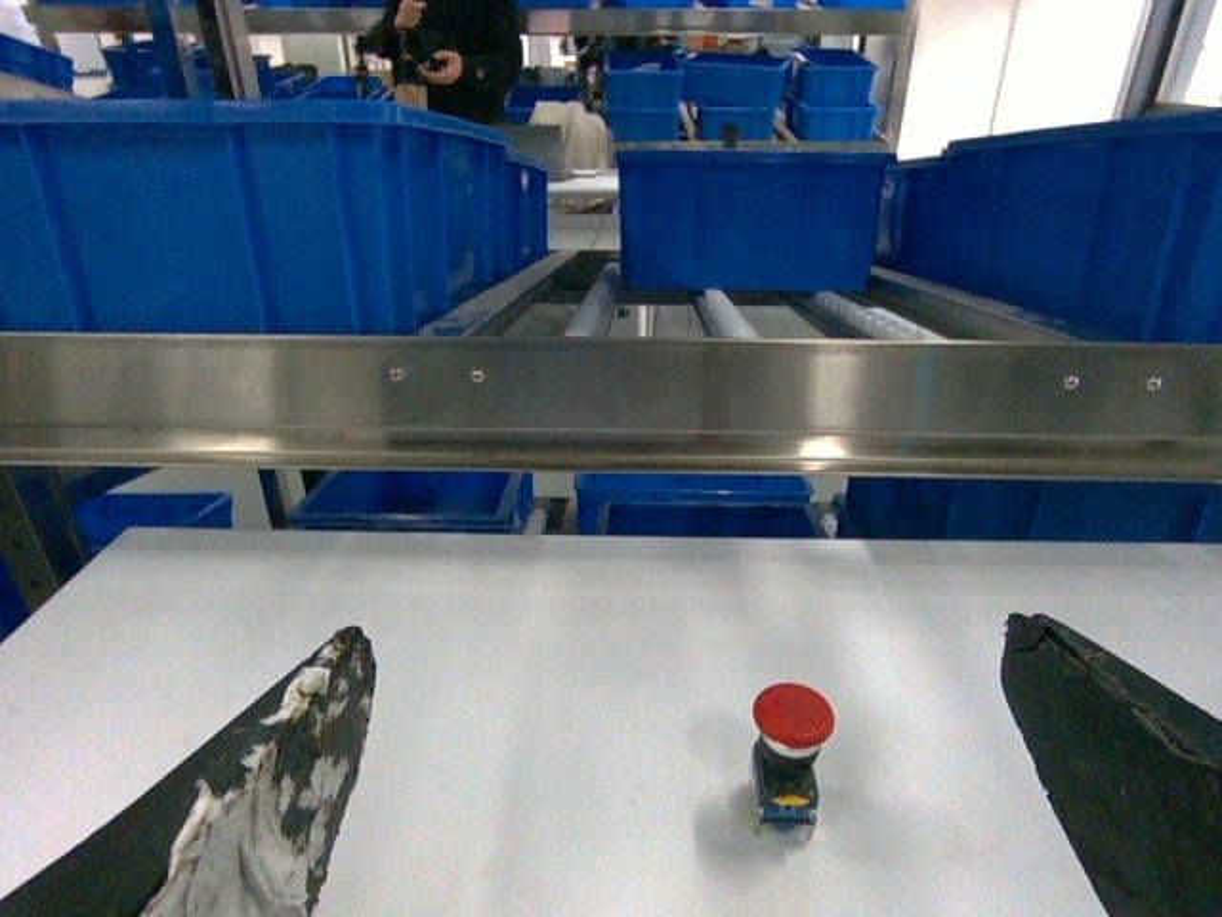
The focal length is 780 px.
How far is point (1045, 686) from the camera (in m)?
0.092
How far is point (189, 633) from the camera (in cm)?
52.5
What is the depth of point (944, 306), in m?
0.781
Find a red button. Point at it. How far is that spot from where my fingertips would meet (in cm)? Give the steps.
Where the fingertips would meet: at (694, 648), depth ≈ 10.0 cm
Red button: at (795, 717), depth ≈ 36.3 cm
Forward = object depth - fingertip depth = 36.3 - 10.0 = 26.3 cm
Right of the fingertips ≈ 7.0 cm
Down from the fingertips ≈ 9.2 cm
Straight-line distance = √(forward² + right² + down²) = √(26.3² + 7.0² + 9.2²) = 28.7 cm
